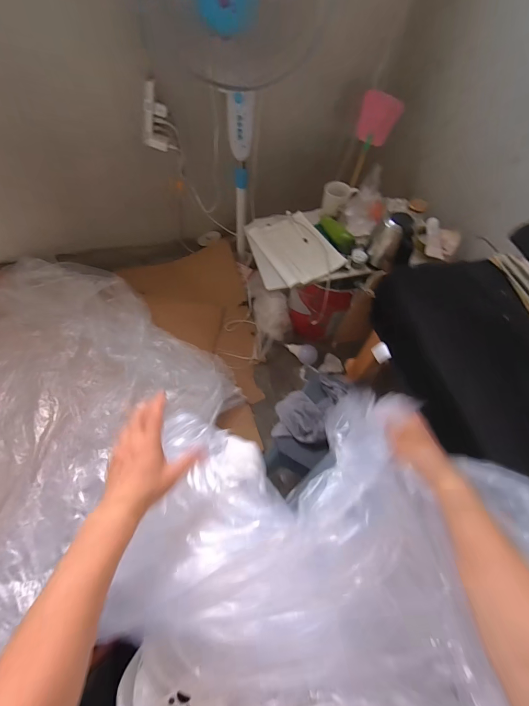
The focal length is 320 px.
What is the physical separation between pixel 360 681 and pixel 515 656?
0.143m

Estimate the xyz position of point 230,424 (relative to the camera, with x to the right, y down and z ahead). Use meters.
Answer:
(-0.119, 0.249, 1.115)

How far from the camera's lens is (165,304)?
1.451m

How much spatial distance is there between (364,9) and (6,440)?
1758 millimetres

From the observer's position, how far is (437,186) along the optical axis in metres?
1.044

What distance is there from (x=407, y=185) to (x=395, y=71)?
337 millimetres

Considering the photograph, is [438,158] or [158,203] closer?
[438,158]

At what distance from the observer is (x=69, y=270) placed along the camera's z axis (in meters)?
1.330

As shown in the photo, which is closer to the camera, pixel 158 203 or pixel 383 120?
pixel 383 120

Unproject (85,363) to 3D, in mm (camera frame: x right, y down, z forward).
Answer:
(-653, 39, 1171)

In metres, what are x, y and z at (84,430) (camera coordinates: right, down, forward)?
(-0.581, 0.250, 1.040)

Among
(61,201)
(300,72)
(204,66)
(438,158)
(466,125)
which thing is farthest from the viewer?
(61,201)

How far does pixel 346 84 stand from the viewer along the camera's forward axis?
3.730ft

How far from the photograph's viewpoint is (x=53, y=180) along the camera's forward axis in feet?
4.397

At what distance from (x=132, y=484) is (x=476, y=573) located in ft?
1.275

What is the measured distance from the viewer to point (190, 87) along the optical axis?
0.893 metres

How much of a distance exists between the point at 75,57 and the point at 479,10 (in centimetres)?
123.3

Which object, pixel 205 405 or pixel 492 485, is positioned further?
pixel 205 405

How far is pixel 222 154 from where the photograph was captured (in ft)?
3.402

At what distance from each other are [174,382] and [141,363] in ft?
0.427

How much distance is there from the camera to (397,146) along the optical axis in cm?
111.5

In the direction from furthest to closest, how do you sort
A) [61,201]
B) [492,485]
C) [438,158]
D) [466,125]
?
1. [61,201]
2. [438,158]
3. [466,125]
4. [492,485]

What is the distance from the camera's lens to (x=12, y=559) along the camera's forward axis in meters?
0.857
